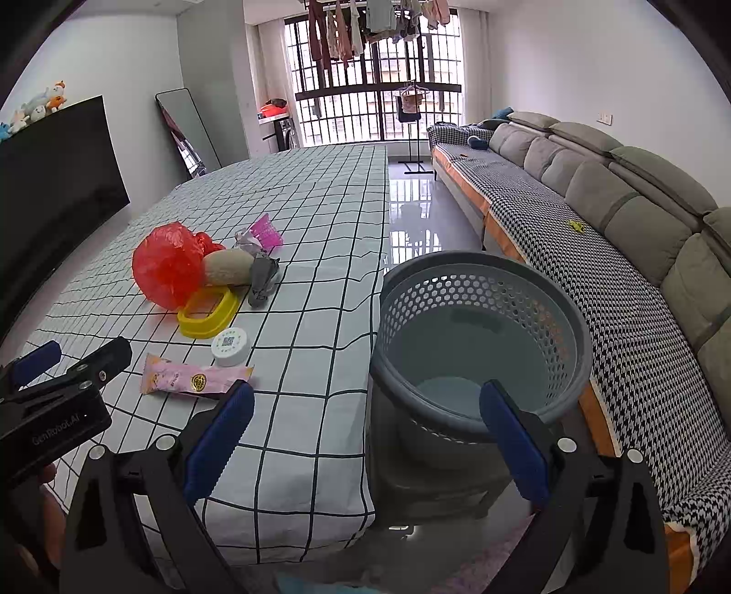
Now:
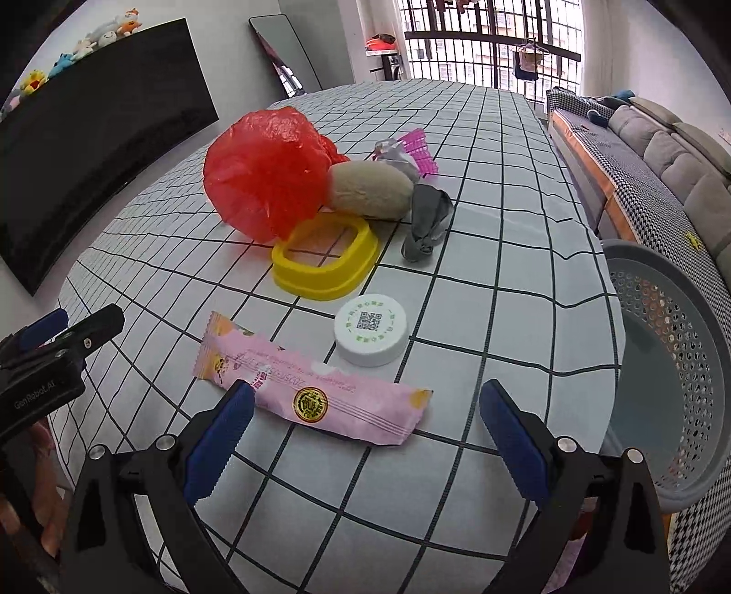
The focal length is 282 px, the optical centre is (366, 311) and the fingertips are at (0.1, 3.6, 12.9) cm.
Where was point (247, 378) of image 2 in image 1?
[169, 379]
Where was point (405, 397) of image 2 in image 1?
[242, 372]
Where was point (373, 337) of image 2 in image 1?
[229, 348]
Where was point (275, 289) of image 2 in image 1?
[182, 337]
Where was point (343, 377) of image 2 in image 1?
[214, 369]
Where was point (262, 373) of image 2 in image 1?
[176, 374]
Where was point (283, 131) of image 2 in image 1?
[174, 241]
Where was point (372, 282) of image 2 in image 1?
[234, 323]
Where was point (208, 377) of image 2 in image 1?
[149, 389]
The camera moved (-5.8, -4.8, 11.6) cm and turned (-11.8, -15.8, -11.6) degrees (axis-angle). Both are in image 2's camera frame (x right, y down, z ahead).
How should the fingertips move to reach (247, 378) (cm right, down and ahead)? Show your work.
Same point in image 1: (169, 379)
Lens distortion: noticeable, but triangulation still works here
With the camera's turn undone = (169, 379) rotated by (11.8, 15.8, 11.6) degrees = (267, 287)
Disparity in y = 287 - 378 = -91 px
Pixels from centre = 287 - 311 = -24 px
Depth = (focal length * move down - pixels from centre * move ahead) / disparity = (282 * (-4.8) - (-24) * 11.6) / (-91) = (-1353.6 - (-278.4)) / (-91) = -1075.2 / (-91) = 11.8 cm
Right of the camera ≈ -5.4 cm
Down from the camera ≈ 3.1 cm
Offset = (right, down, depth) - fingertips = (-5.4, 3.1, 11.8) - (0.1, 3.6, 12.9) = (-5.5, -0.5, -1.1) cm
Between the fingers? no
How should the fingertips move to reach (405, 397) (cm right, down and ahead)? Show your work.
Same point in image 1: (242, 372)
Lens distortion: small
With the camera's turn undone = (242, 372) rotated by (11.8, 15.8, 11.6) degrees = (325, 294)
Disparity in y = 294 - 397 = -103 px
Pixels from centre = 294 - 311 = -17 px
Depth = (focal length * move down - pixels from centre * move ahead) / disparity = (282 * (-4.8) - (-17) * 11.6) / (-103) = (-1353.6 - (-197.2)) / (-103) = -1156.4 / (-103) = 11.2 cm
Right of the camera = (x - centre x) * depth / focal length = (405 - 366) * 11.2 / 282 = 1.5 cm
Down from the camera = (y - centre y) * depth / focal length = (397 - 311) * 11.2 / 282 = 3.4 cm
Offset = (right, down, depth) - fingertips = (1.5, 3.4, 11.2) - (0.1, 3.6, 12.9) = (1.4, -0.2, -1.7) cm
Between the fingers? yes
